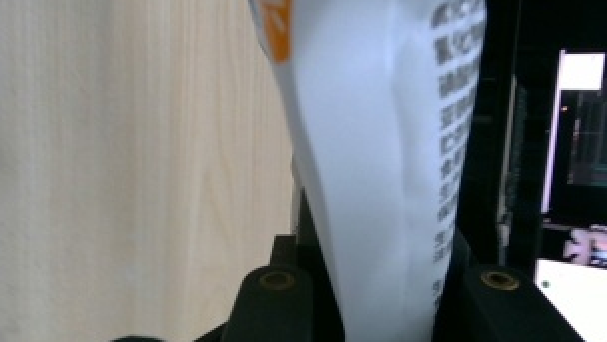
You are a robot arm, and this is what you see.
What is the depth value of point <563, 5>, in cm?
Approximately 151.1 cm.
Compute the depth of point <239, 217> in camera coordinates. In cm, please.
Approximately 29.7 cm.
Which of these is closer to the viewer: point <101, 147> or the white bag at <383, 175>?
The white bag at <383, 175>.
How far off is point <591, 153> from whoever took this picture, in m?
Approximately 1.522 m.
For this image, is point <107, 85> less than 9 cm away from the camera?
No.
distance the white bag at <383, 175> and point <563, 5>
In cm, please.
Approximately 182.0 cm.
